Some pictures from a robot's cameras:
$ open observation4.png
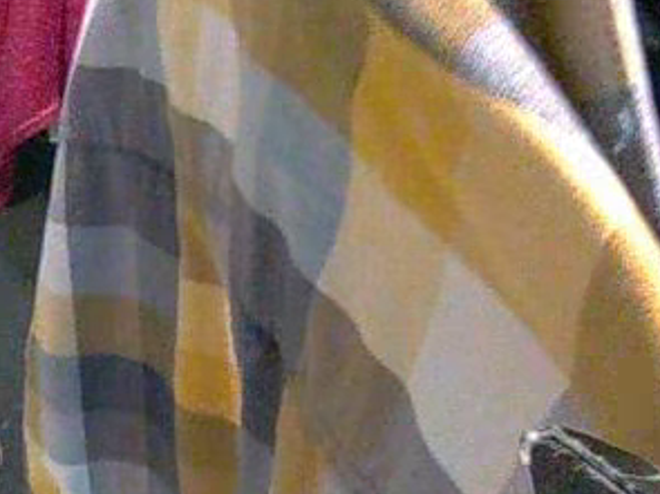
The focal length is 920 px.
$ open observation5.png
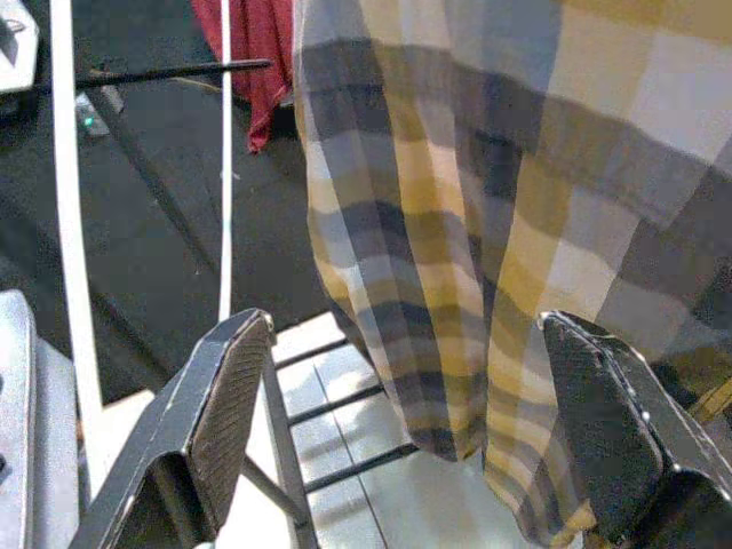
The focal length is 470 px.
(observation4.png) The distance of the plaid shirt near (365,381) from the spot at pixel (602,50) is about 0.085 metres.
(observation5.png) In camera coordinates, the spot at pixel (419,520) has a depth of 0.753 metres.
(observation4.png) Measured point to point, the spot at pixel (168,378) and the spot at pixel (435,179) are 0.230 metres apart.
